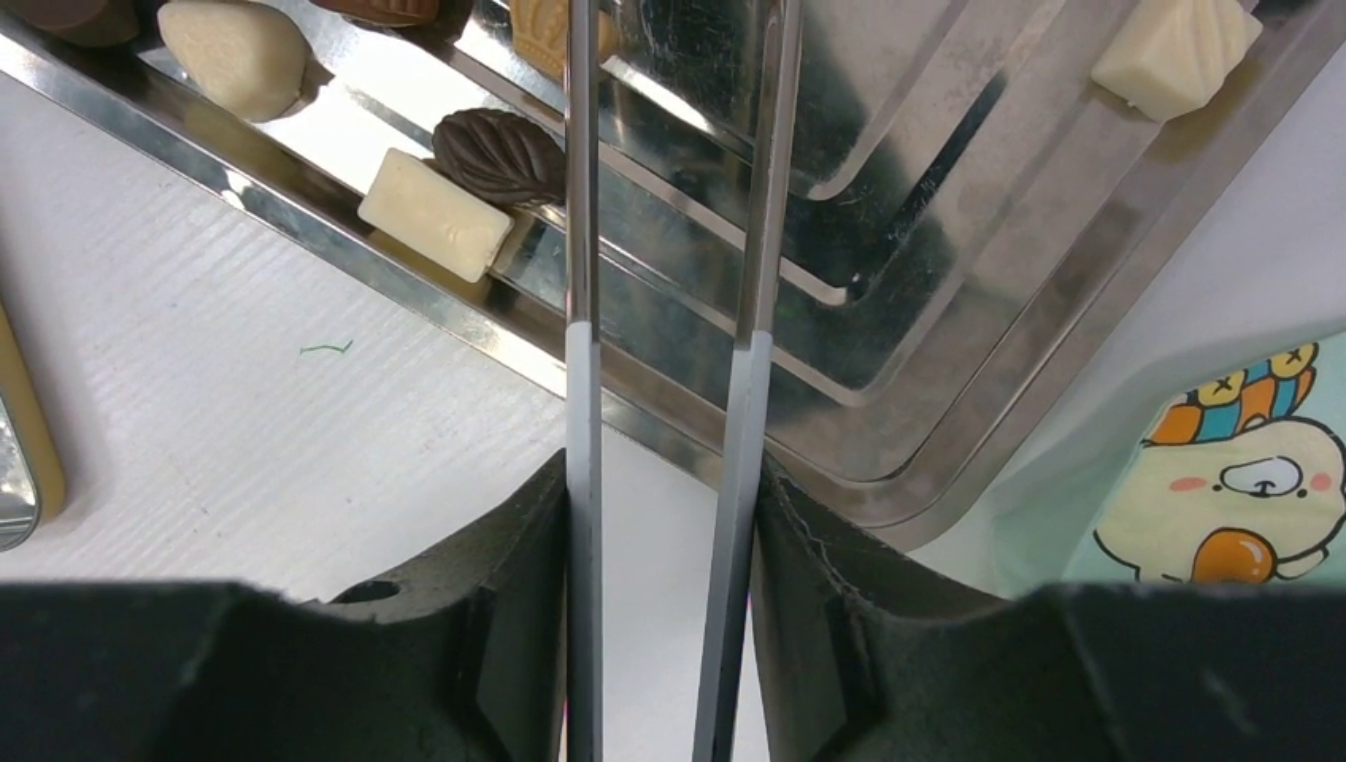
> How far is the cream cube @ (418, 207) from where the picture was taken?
18.1 cm
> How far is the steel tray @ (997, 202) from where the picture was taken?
19.3 cm
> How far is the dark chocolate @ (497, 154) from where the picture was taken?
17.7 cm
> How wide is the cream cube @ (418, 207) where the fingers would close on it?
2.0 cm
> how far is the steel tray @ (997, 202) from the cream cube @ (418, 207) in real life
16.0 cm
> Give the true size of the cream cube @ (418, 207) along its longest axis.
3.7 cm
